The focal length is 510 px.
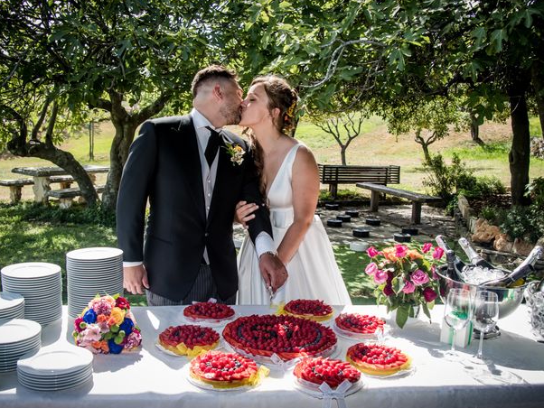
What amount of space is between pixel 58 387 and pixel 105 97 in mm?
11991

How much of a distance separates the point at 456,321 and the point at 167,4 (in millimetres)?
5295

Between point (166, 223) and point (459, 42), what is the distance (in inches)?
136

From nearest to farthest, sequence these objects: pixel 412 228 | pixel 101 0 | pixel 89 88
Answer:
pixel 89 88 < pixel 101 0 < pixel 412 228

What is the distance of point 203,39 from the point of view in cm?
574

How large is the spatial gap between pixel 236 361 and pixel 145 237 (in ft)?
4.59

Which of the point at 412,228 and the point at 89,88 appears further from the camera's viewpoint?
the point at 412,228

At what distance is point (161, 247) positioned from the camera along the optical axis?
2.90 m

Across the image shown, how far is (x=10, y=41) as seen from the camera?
8.51 m

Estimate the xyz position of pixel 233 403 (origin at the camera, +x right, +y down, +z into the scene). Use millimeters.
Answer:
(-136, 710, 1799)

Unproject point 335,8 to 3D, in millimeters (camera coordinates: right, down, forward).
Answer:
(801, -2459, 6394)

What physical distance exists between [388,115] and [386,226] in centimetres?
727

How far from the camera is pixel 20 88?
9.68 metres

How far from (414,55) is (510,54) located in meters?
2.74

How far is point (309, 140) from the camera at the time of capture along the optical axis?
33642 millimetres

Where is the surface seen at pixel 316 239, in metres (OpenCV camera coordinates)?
(0.33, 0.26, 3.72)

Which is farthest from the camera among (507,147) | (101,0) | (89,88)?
(507,147)

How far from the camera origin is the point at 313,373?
1.84 meters

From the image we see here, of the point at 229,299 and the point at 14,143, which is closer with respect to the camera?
the point at 229,299

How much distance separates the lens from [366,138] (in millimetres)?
34813

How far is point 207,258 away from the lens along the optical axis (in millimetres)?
2996

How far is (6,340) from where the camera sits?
1920 mm
